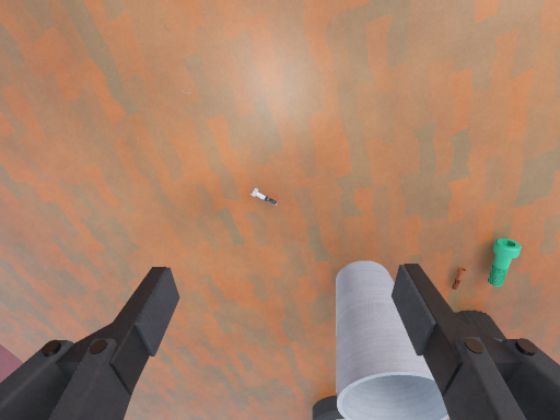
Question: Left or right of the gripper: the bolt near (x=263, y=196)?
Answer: Left.

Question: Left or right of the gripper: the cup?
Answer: Right.

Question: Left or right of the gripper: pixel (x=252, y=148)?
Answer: Left.

